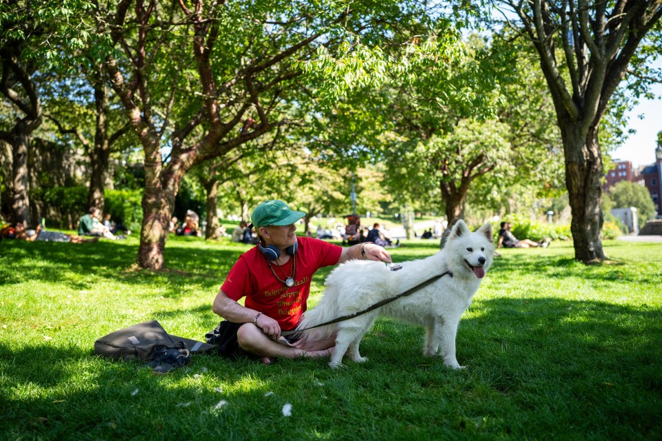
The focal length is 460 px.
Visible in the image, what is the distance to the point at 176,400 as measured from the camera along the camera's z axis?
132 inches

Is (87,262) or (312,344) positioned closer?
(312,344)

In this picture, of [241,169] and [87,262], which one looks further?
[241,169]

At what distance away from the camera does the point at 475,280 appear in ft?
14.4

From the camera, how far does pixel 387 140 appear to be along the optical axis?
1919cm

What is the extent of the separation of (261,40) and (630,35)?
9639 millimetres

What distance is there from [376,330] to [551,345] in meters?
2.00

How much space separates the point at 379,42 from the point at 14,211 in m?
14.2

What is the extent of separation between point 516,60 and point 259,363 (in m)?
11.6

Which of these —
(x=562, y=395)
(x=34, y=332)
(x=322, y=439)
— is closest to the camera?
(x=322, y=439)

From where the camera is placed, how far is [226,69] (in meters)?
13.0

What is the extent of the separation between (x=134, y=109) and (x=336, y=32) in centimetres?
488

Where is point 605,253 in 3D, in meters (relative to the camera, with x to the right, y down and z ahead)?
(10.04, 1.22, 16.66)

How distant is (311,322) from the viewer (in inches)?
174

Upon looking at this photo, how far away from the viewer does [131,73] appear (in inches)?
620

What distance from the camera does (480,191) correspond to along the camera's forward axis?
86.8ft

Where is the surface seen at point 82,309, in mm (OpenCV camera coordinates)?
(-3630, 1294, 6660)

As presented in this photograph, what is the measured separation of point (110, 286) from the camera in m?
8.70

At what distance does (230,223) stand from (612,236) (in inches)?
2011

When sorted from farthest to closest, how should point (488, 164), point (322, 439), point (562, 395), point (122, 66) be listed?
point (488, 164)
point (122, 66)
point (562, 395)
point (322, 439)

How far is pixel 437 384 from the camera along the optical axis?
3727 mm

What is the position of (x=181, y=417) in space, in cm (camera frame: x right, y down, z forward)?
(-100, 132, 305)

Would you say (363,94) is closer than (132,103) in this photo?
No
